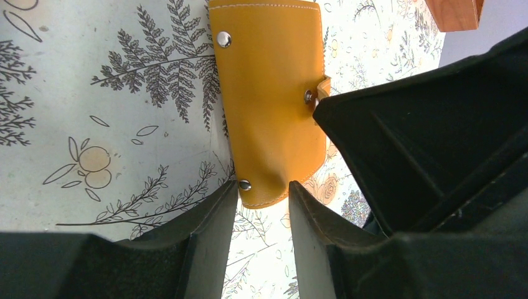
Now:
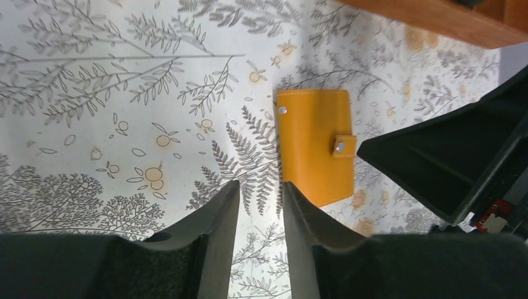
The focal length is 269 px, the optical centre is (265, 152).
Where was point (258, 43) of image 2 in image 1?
out of view
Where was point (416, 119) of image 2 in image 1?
[390, 74]
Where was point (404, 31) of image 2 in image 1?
out of view
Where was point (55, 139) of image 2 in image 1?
out of view
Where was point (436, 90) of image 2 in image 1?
[407, 50]
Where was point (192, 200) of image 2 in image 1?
[105, 70]
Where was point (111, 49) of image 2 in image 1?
out of view
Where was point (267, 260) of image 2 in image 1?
hidden
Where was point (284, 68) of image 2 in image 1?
out of view
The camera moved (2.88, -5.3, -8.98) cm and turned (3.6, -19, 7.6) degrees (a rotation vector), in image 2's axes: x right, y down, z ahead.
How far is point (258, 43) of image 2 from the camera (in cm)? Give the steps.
Match in image 1: out of view, so can't triangulate
Depth ≈ 21.8 cm
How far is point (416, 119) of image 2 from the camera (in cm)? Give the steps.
Match in image 1: (390, 74)
Lens distortion: small
Corrected for the turn = (390, 74) rotated by (-3.6, 19, -7.6) degrees = (505, 49)
Parallax in x = 505 - 416 = 89 px
Pixels from centre = 505 - 265 = 240 px
Depth = (focal length * move right - pixels from centre * move ahead) / parallax = (269 * 2.88 - 240 * (-8.98)) / 89 = (774.72 - (-2155.2)) / 89 = 2929.92 / 89 = 32.9 cm
